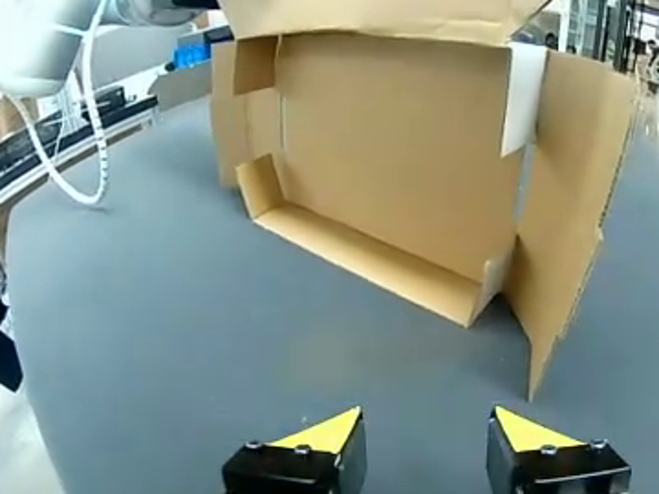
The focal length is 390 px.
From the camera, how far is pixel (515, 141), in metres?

0.141 m

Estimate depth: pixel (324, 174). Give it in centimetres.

27.3 cm

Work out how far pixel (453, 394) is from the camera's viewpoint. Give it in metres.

0.151 m

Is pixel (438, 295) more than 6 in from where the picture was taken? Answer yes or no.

yes

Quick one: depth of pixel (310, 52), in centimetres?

23.7 cm

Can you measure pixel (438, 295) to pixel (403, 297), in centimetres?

1.9 cm

